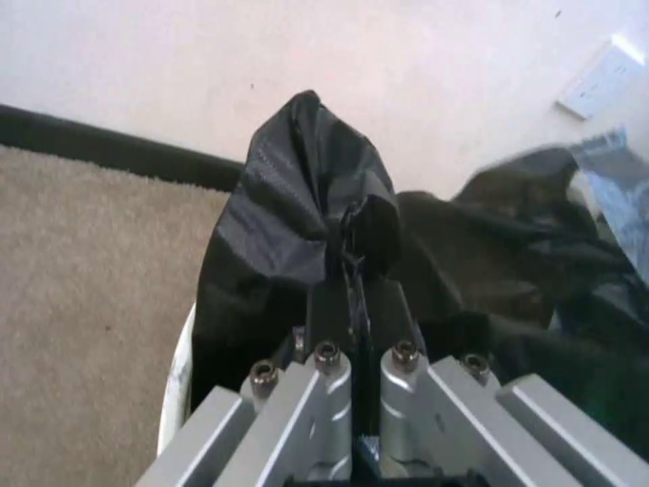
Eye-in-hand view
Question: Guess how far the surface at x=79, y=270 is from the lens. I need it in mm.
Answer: Its depth is about 429 mm.

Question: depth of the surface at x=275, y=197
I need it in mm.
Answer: Estimated at 152 mm.

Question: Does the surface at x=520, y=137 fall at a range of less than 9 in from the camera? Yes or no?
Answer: no

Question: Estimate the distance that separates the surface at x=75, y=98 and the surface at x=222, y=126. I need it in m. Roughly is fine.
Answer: Estimated: 0.19 m.

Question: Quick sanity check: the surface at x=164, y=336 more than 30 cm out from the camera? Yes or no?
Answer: yes

